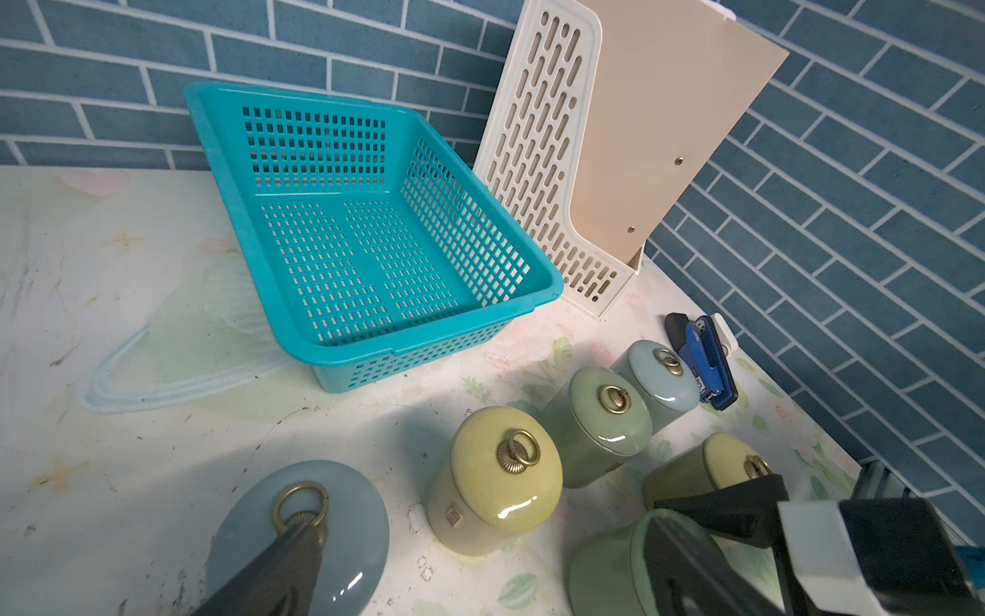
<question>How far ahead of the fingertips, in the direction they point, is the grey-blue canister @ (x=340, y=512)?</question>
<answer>5.4 centimetres.</answer>
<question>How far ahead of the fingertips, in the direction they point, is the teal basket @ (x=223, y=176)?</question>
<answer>23.8 centimetres.</answer>
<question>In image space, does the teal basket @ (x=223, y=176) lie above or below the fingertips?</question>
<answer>The teal basket @ (x=223, y=176) appears above the fingertips in the camera image.</answer>
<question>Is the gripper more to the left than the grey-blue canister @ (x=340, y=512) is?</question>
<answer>No.</answer>
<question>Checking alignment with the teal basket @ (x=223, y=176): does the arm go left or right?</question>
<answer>Left, judging by the image.</answer>
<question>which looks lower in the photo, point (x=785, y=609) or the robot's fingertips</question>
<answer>In the photo, point (x=785, y=609) appears lower than the robot's fingertips.</answer>
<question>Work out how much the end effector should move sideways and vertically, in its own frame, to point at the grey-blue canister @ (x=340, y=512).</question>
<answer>The gripper should go 7.1 centimetres to the left and 6.8 centimetres down.</answer>
